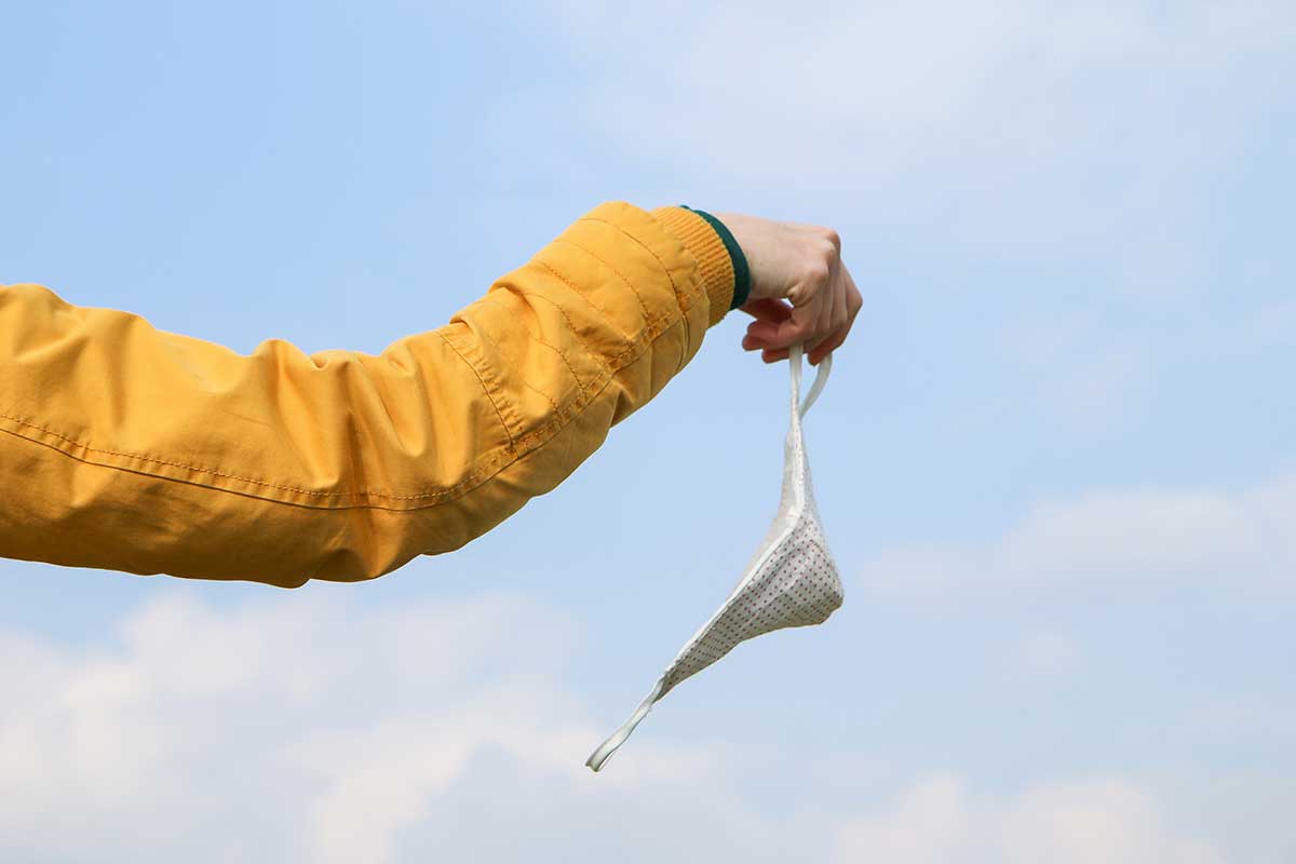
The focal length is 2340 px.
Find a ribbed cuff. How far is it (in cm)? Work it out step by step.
Position in the image: (704, 255)
Edge pixels: (676, 207), (731, 306)
Apparent size = sqrt((731 - 676)**2 + (306 - 207)**2) = 113 px
Physical size ~ 8.0 cm
Depth = focal length * physical size / apparent size = 2340 * 8.0 / 113 = 165.7 cm
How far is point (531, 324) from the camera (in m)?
1.568
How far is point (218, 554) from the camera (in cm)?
145.6
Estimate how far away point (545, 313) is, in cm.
156.1
